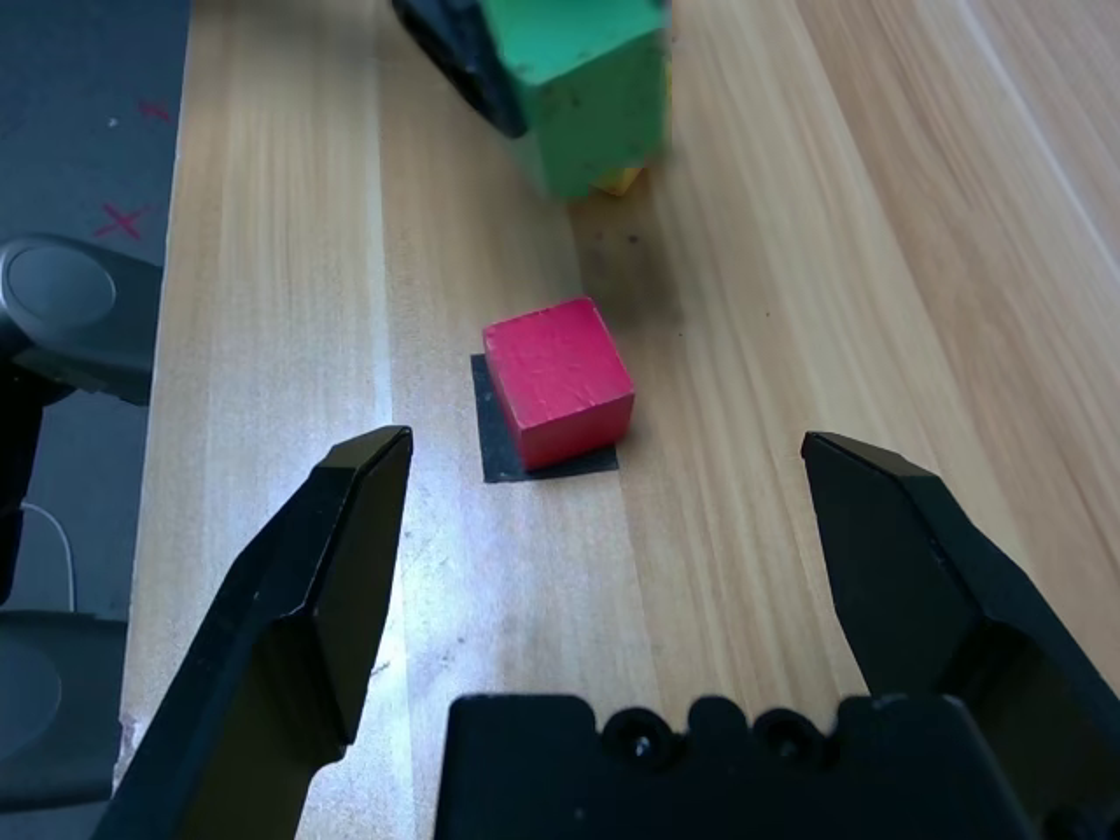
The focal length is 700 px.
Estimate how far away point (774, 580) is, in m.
0.235
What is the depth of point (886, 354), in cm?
27.3
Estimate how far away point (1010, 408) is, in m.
0.263
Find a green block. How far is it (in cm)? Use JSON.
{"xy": [576, 72], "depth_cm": 16.7}
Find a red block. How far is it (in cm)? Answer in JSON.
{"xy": [557, 378], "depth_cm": 22.4}
